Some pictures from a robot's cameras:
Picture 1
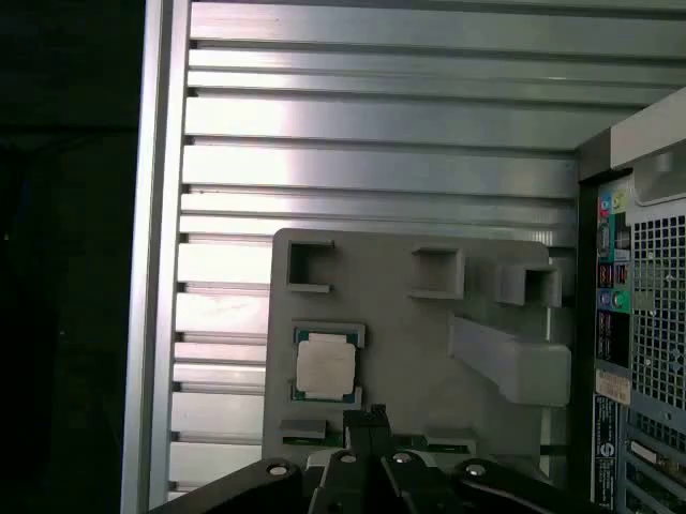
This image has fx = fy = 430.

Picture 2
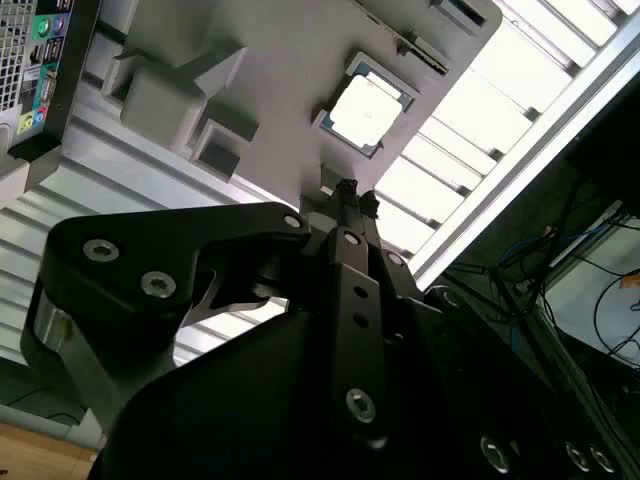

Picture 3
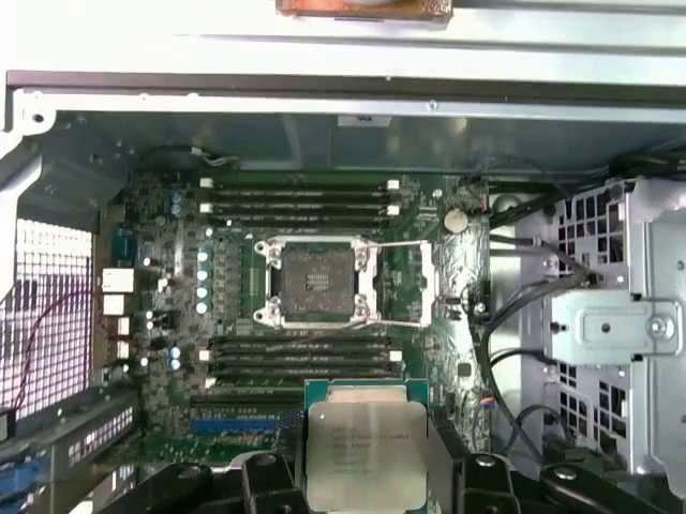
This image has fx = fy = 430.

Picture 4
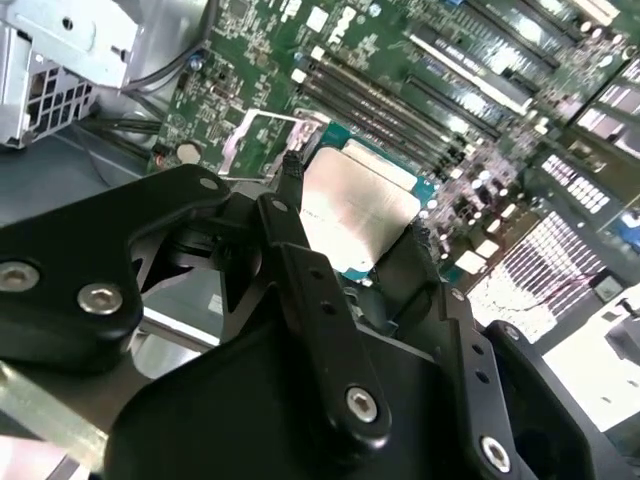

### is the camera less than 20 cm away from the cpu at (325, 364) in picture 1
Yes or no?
no

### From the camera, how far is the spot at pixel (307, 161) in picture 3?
About 32.3 cm from the camera.

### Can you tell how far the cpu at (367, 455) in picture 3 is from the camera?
Around 14.9 cm.

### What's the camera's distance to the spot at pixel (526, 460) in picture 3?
About 34.7 cm from the camera.

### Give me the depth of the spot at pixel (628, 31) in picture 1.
Approximately 34.6 cm.

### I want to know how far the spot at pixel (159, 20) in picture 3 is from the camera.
I'd estimate 37.4 cm.

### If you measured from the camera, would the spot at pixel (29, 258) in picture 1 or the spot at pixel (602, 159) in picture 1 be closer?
I'd say the spot at pixel (602, 159) in picture 1.

